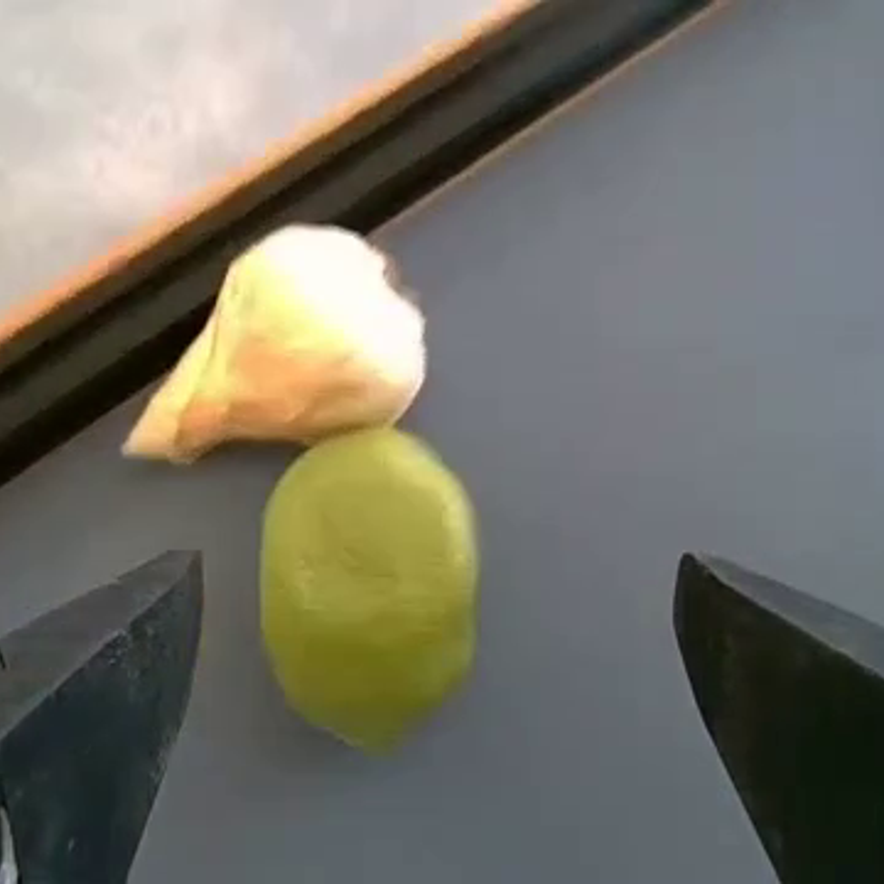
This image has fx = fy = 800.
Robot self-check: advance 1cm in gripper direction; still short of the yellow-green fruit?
yes
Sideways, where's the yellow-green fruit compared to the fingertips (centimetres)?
1.0cm left
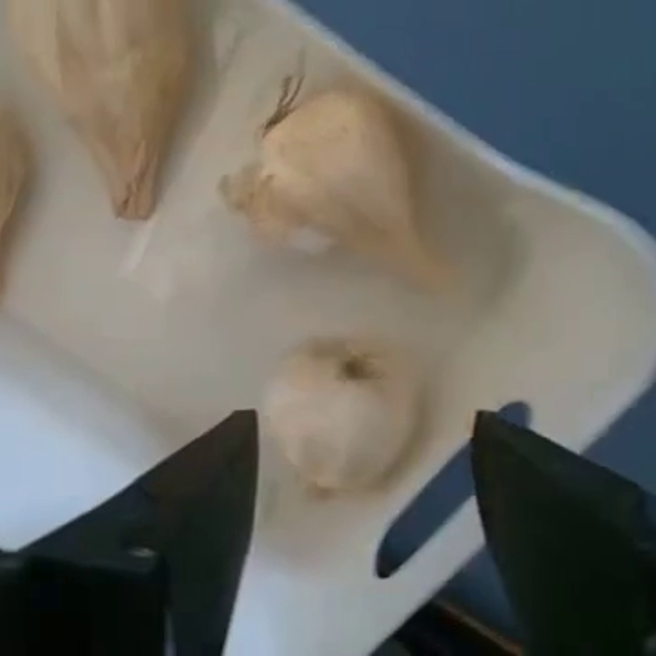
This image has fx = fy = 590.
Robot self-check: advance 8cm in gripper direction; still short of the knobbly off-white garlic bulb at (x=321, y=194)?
no
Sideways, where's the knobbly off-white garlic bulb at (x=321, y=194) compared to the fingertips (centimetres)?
0.3cm left
